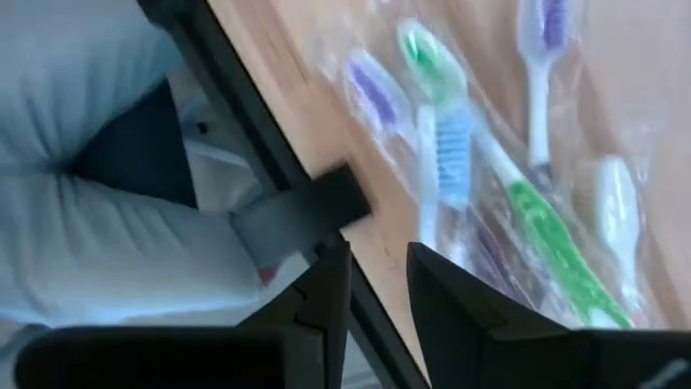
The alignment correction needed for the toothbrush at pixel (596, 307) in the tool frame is 7.8 cm right and 2.4 cm down.
